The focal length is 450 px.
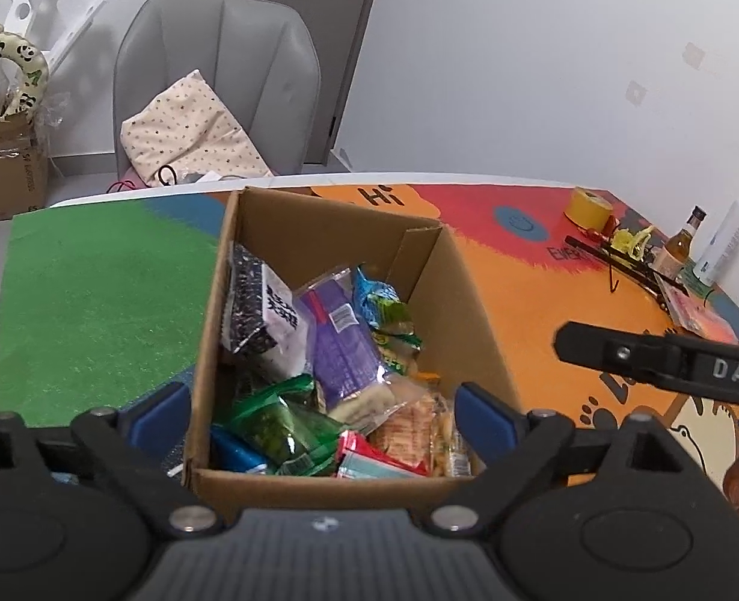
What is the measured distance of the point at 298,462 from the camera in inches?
7.96

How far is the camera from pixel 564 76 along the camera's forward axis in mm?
1068

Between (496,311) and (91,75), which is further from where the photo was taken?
(91,75)

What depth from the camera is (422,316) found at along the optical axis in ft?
1.11

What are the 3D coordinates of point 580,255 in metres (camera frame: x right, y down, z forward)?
(0.318, -0.064, 0.618)

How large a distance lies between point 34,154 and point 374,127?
1.41m

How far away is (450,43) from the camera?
1404mm

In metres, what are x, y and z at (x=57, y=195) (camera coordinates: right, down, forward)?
(-1.230, -0.412, 1.427)

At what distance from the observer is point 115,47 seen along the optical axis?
1.33m

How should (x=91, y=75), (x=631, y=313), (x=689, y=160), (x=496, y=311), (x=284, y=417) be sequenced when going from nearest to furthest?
(x=284, y=417) < (x=496, y=311) < (x=631, y=313) < (x=689, y=160) < (x=91, y=75)

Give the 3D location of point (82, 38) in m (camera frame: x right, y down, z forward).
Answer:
(-1.070, -1.001, 1.226)

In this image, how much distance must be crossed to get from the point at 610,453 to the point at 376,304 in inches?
9.03

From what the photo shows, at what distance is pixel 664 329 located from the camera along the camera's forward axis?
0.54m

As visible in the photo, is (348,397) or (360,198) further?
(360,198)

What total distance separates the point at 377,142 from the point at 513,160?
0.76 m

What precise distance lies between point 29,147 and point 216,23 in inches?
34.40

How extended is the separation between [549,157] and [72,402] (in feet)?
4.19

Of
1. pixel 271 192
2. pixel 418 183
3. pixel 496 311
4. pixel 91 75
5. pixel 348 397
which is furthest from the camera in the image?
pixel 91 75

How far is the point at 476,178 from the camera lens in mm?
718

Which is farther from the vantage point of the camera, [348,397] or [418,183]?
[418,183]

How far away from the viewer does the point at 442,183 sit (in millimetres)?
655

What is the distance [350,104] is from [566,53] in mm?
1190

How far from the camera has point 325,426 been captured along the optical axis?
0.21m
